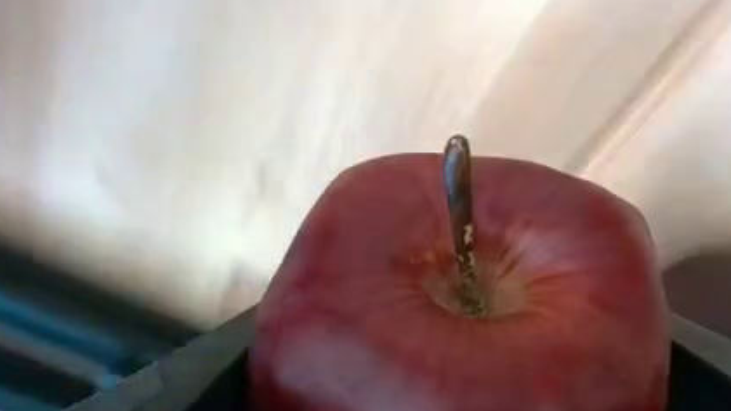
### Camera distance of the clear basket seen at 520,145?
No clear basket in view, so I can't say.

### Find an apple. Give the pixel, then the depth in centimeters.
459,335, 7.6 cm

